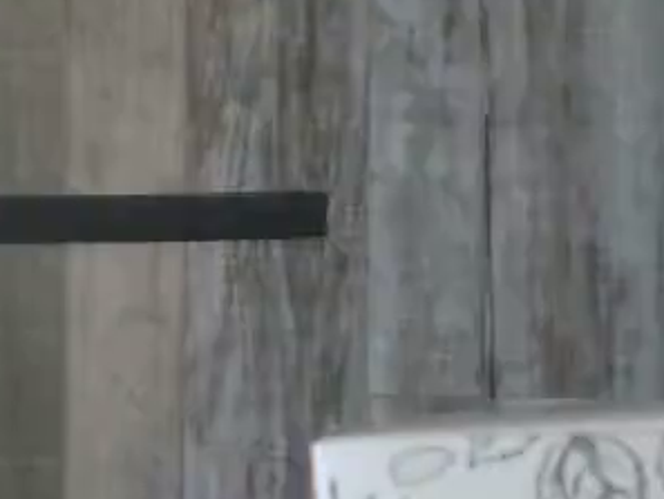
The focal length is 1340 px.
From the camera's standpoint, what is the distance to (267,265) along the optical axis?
53.0cm

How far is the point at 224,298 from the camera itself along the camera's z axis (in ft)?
1.735

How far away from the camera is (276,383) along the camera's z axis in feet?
1.723

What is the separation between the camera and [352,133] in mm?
537

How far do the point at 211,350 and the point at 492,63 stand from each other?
15.8 centimetres

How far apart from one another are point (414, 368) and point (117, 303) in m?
0.120

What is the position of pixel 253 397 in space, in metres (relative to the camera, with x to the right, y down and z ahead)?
(-0.031, 0.058, 0.524)

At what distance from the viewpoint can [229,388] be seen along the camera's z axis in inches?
20.66

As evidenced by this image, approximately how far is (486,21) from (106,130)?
0.509 ft

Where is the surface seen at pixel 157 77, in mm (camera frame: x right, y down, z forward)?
(-69, -67, 538)

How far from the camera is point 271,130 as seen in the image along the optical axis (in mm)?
536

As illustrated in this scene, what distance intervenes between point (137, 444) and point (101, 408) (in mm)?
20

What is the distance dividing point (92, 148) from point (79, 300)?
0.060 m

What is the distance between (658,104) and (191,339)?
205 millimetres

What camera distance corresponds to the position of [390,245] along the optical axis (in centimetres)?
53.2

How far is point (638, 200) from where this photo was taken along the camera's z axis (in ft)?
1.764

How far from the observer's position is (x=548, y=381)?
52.8 centimetres

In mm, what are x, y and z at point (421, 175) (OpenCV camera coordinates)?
(35, -29, 536)
